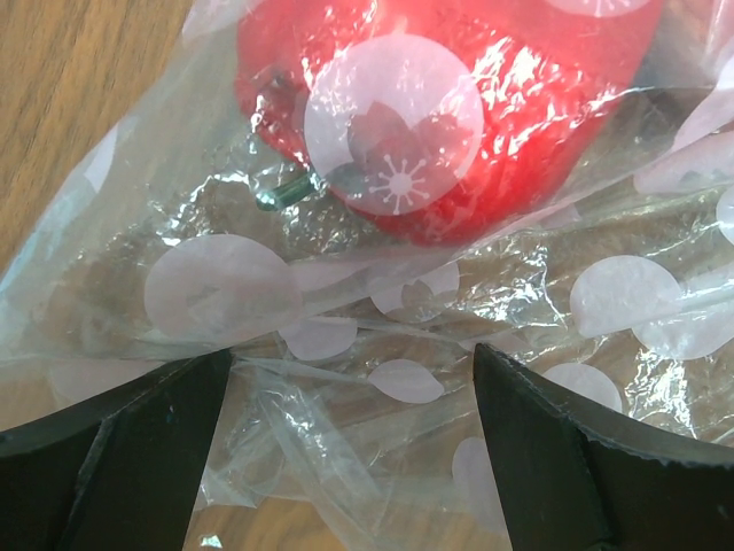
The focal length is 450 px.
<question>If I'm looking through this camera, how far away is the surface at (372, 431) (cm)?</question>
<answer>approx. 14.9 centimeters</answer>
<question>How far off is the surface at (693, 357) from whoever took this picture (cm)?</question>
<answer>approx. 14.3 centimeters</answer>
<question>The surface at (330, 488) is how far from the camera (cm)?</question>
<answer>approx. 15.6 centimeters</answer>
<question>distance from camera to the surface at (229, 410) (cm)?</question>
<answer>approx. 14.7 centimeters</answer>
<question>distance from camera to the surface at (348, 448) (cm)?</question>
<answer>approx. 15.0 centimeters</answer>
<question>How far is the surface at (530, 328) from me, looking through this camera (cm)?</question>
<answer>approx. 13.7 centimeters</answer>
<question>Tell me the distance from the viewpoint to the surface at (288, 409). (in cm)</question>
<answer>approx. 14.6 centimeters</answer>
